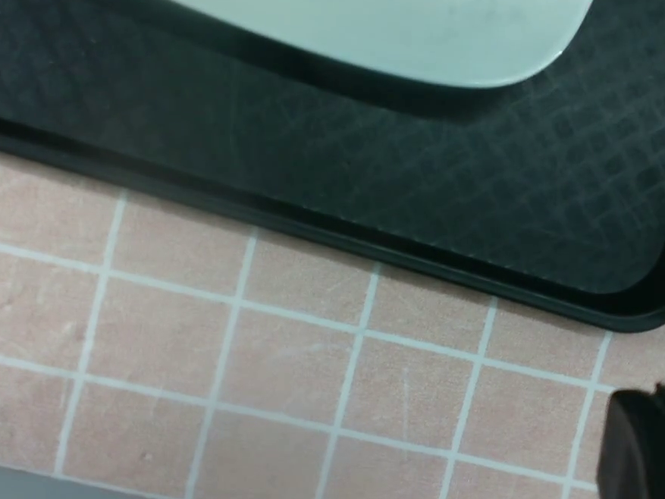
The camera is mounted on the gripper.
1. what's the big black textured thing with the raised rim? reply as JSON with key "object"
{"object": "tray"}
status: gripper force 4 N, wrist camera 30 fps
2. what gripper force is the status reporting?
The gripper force is reported as 4 N.
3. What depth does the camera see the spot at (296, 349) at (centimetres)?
27.3 centimetres.
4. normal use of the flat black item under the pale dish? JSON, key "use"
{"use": "carrying or serving food and dishes"}
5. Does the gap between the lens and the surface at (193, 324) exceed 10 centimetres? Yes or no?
Yes.
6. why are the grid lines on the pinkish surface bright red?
They aren't red, the grid lines are white.
